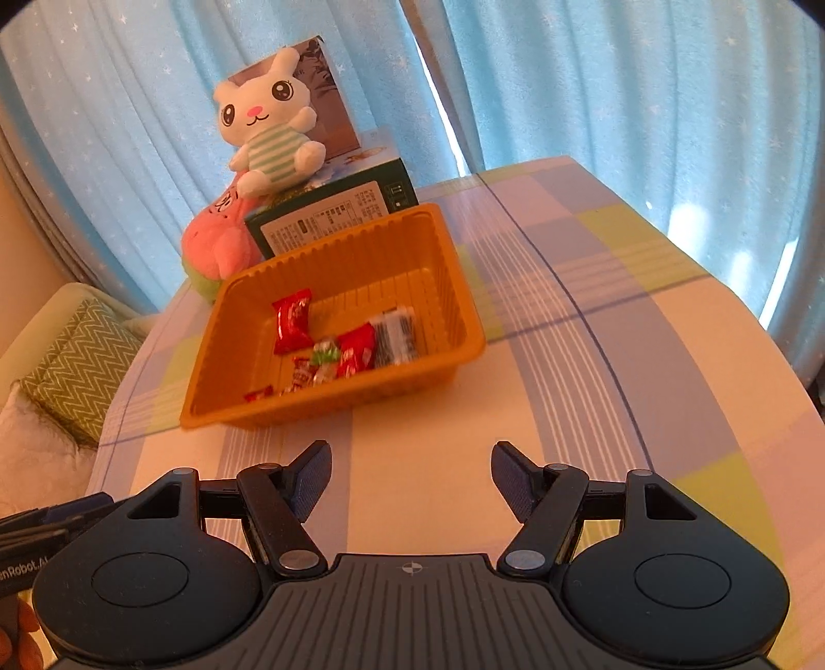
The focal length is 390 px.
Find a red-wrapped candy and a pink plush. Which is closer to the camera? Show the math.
Red-wrapped candy: at (293, 308), depth: about 39.5 cm
Pink plush: at (219, 245), depth: about 48.6 cm
Compare the depths: 39.5 < 48.6
Answer: red-wrapped candy
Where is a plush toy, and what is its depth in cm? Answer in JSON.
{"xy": [264, 117], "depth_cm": 36.4}
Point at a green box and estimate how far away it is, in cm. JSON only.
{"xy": [365, 184], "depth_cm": 40.5}
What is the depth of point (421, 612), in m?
0.05
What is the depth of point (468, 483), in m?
0.26
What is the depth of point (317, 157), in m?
0.39
